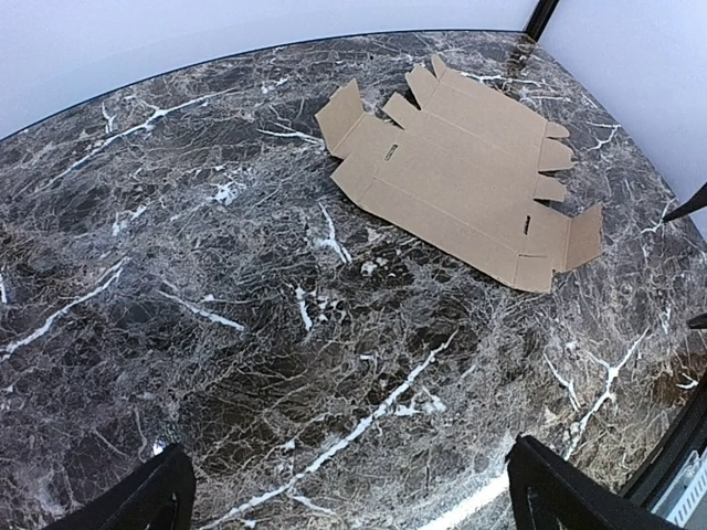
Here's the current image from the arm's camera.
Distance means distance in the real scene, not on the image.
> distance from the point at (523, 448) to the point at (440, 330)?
9.6 inches
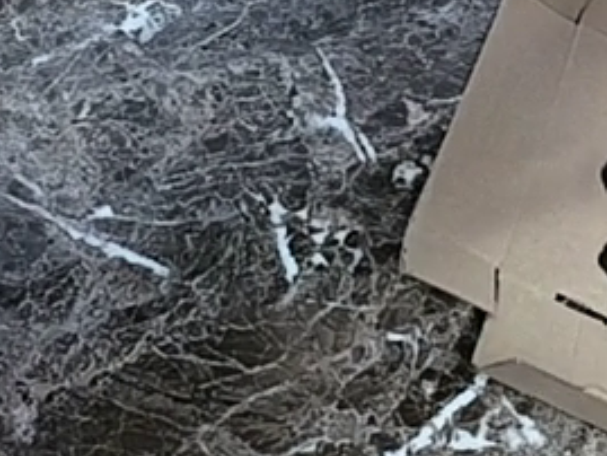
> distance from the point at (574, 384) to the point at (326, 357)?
4.5 inches
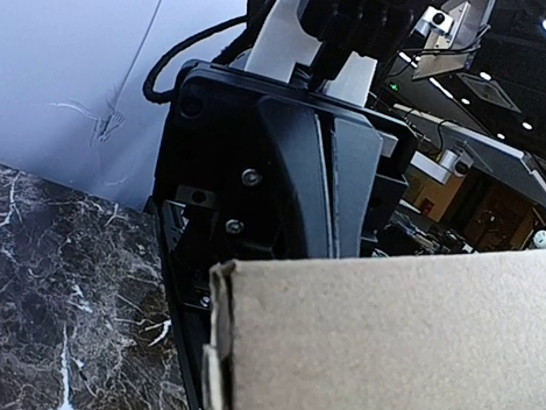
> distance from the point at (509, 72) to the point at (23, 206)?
209.5 inches
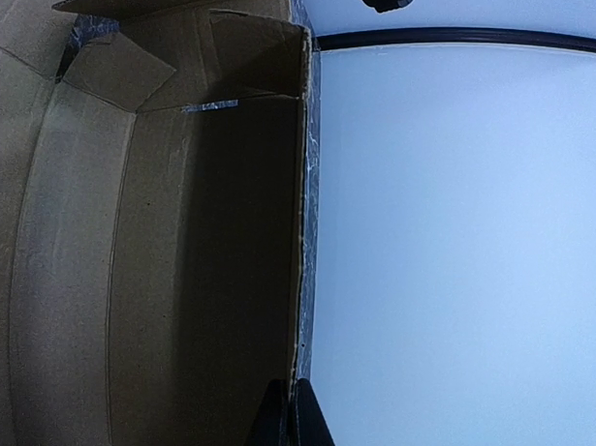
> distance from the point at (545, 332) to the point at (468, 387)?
7.5 inches
